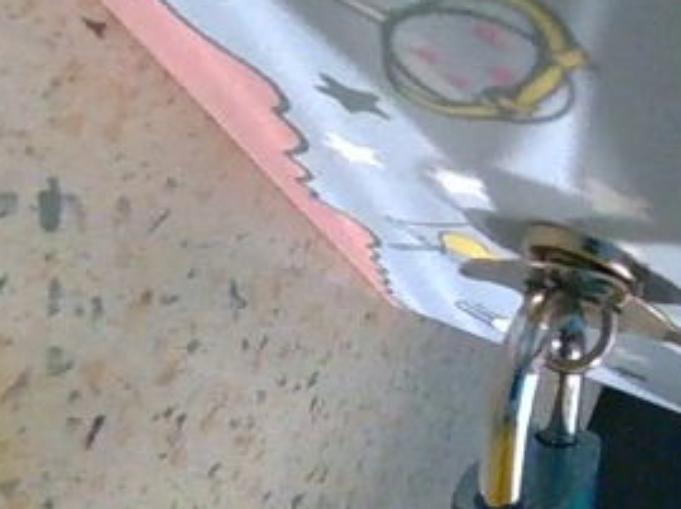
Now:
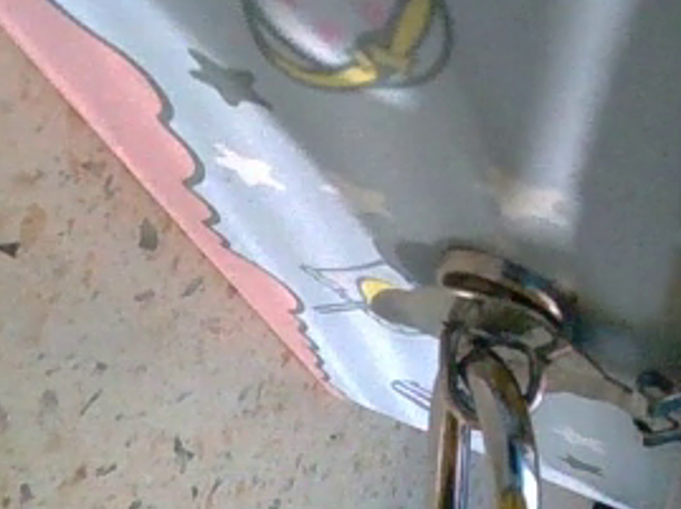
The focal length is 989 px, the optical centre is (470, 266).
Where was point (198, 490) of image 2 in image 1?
[248, 343]
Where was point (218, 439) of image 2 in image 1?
[269, 292]
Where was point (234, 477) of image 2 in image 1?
[280, 337]
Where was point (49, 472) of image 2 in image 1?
[119, 288]
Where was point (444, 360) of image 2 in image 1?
moved
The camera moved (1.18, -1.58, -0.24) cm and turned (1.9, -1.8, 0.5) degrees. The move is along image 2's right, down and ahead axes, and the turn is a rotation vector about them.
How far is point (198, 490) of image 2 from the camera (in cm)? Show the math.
Same point in image 1: (248, 343)
Lens distortion: small
Without the rotation = (248, 343) rotated by (-1.9, 1.8, -0.5) degrees = (281, 377)
Disparity in y = 377 − 490 = -113 px
Pixels from centre = 377 − 266 = 111 px
Depth = (focal length × move down − pixels from centre × move ahead) ÷ disparity = (989 × (-1.58) − 111 × (-0.24)) ÷ (-113) = (-1562.62 − (-26.64)) ÷ (-113) = -1535.98 ÷ (-113) = 13.6 cm
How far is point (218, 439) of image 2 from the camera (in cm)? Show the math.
Same point in image 1: (269, 292)
Lens distortion: small
Without the rotation = (269, 292) rotated by (-1.9, 1.8, -0.5) degrees = (301, 326)
Disparity in y = 326 − 439 = -113 px
Pixels from centre = 326 − 266 = 60 px
Depth = (focal length × move down − pixels from centre × move ahead) ÷ disparity = (989 × (-1.58) − 60 × (-0.24)) ÷ (-113) = (-1562.62 − (-14.4)) ÷ (-113) = -1548.22 ÷ (-113) = 13.7 cm
